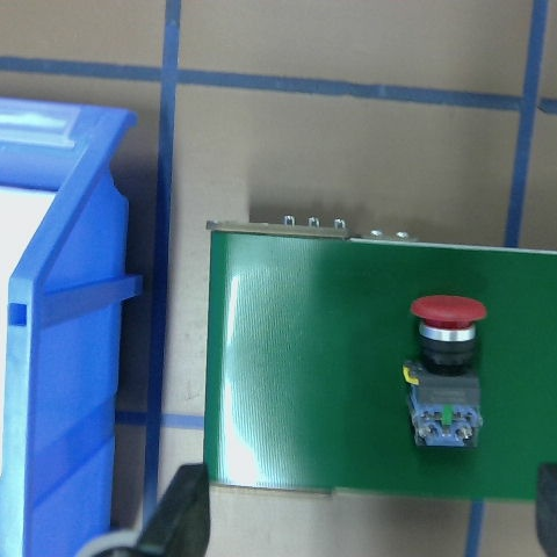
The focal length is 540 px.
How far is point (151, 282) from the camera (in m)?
0.371
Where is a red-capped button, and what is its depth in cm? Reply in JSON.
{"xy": [442, 312], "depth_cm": 29.0}
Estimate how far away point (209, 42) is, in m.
0.352
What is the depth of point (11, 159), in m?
0.311
